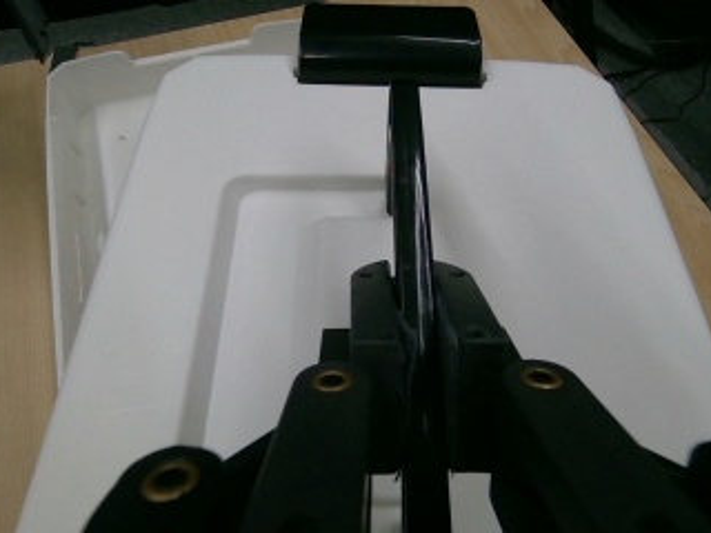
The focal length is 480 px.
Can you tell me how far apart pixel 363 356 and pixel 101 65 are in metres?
0.30

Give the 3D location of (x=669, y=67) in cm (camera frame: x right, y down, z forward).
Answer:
(99.4, -62.9, 148.7)

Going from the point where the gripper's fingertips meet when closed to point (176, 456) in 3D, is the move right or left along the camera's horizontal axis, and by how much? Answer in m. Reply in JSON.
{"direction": "left", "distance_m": 0.033}

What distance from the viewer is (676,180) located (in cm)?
42.8

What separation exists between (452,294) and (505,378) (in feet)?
0.08

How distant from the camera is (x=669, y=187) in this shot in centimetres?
42.4

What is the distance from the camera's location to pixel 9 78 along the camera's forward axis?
1.536ft

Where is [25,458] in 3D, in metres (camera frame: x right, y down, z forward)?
(-0.213, 0.124, 0.315)

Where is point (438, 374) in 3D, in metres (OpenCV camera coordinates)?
(0.015, 0.019, 0.086)

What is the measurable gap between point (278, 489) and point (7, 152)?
49.6 cm

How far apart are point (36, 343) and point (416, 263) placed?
1.166 ft

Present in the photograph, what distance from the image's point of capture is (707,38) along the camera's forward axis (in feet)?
4.97

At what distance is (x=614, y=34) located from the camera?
1558 millimetres

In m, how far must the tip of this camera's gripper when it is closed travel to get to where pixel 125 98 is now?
0.29

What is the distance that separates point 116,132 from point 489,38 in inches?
15.24

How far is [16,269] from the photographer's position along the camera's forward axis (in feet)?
1.24

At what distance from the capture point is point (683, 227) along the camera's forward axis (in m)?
0.41

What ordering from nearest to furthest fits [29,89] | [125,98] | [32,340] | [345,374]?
[345,374]
[125,98]
[32,340]
[29,89]

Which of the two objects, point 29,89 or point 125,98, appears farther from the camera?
point 29,89

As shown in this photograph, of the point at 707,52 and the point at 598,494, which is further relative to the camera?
the point at 707,52

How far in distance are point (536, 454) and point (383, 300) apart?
0.132 feet

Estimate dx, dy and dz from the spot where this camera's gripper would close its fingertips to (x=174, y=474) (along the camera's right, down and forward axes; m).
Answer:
(-0.033, 0.018, -0.055)

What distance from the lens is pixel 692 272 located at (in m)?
0.39

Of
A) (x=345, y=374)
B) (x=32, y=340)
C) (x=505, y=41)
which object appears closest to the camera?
(x=345, y=374)

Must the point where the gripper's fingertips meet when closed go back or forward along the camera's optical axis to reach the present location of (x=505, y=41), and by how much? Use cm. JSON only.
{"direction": "forward", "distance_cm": 39.3}

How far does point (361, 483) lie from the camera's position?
0.168 feet

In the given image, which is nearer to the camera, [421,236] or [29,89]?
[421,236]
